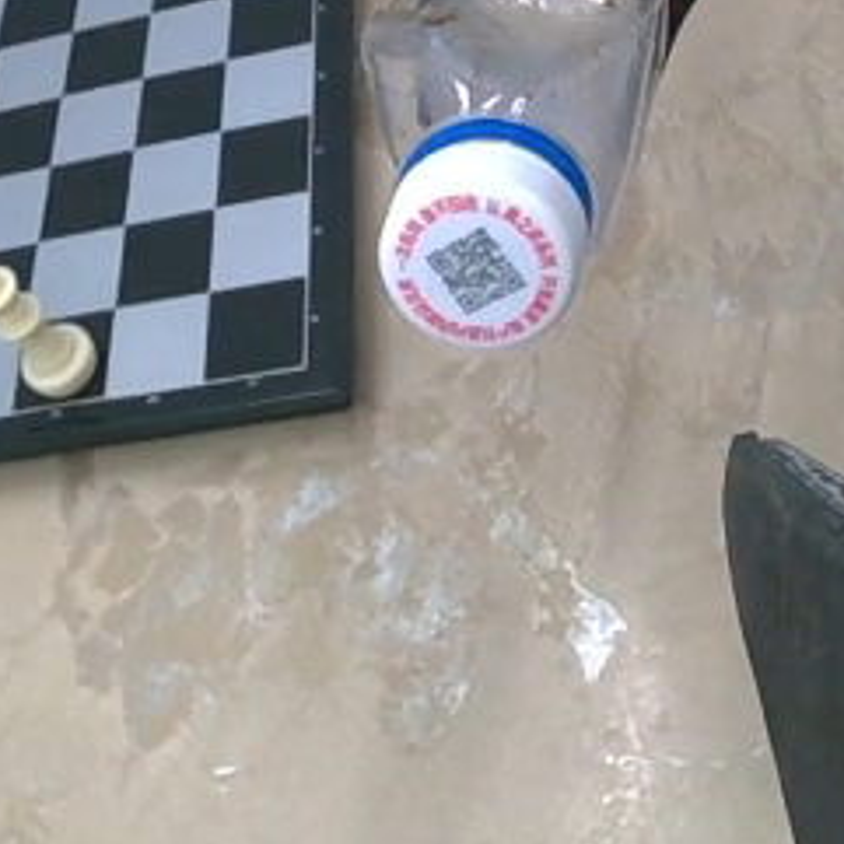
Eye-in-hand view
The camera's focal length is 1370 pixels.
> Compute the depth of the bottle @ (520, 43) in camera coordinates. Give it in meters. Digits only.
0.224
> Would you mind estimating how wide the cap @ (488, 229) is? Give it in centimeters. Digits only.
2.9
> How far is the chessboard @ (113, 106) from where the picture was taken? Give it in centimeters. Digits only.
53.5
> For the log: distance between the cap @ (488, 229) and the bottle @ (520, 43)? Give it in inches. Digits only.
1.7
